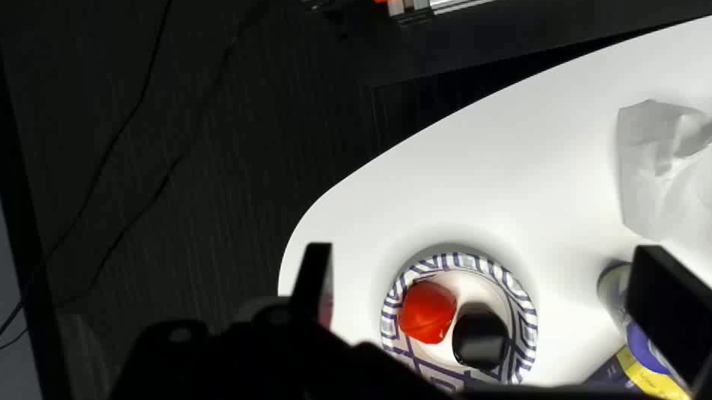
Q1. Estimate the camera's range to the surface at (571, 163). Round it.
A1. 0.52 m

Q2. Quick check: how far is the surface at (172, 97) from the surface at (272, 79)? Round it.
A2. 0.29 m

Q3. distance from camera to the surface at (20, 392)? Round it.
A3. 1.62 m

